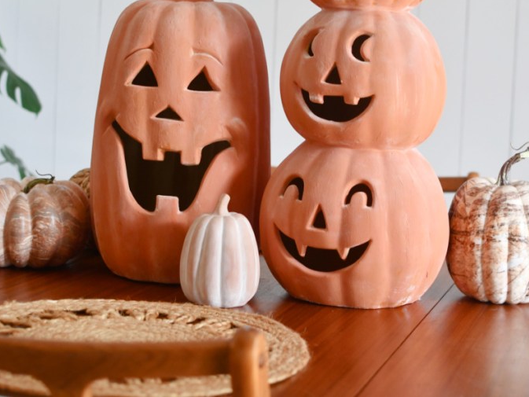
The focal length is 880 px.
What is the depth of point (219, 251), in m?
1.060
